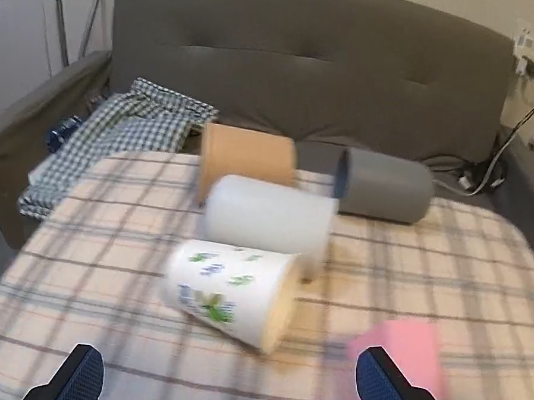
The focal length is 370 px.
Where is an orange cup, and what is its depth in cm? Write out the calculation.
Location: (246, 160)
Edges: (199, 163), (295, 171)
Span in the image = sqrt((295 - 199)**2 + (171 - 163)**2) = 96 px
Physical span ~ 9.1 cm
Distance from the camera = focal length * physical span / span in the image = 370 * 9.1 / 96 = 35.1 cm
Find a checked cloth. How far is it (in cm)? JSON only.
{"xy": [122, 130], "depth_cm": 81.6}
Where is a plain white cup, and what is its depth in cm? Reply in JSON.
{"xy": [269, 222], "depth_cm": 27.8}
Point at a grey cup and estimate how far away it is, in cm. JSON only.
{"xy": [385, 193], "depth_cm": 34.7}
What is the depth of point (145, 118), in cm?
89.3
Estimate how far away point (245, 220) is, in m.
0.28
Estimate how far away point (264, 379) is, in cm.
24.3
